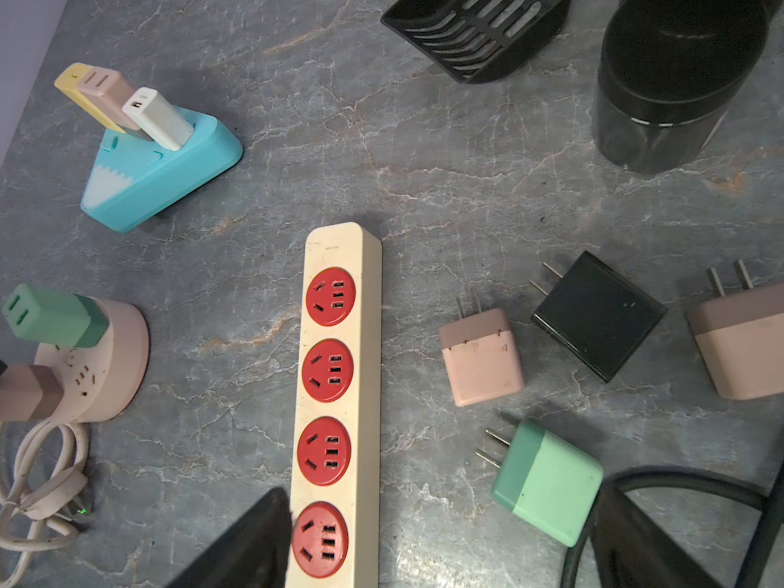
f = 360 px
Seen from the wrist camera, the black plug at pixel (x=597, y=313) sits off the gripper axis vertically, at 0.2 centimeters up.
Relative to the jaws, the side-to-side position of the green plug at pixel (x=548, y=481) is 5.4 centimeters to the right.
The range from the camera to the black plug at pixel (x=597, y=313) is 18.8 centimeters.
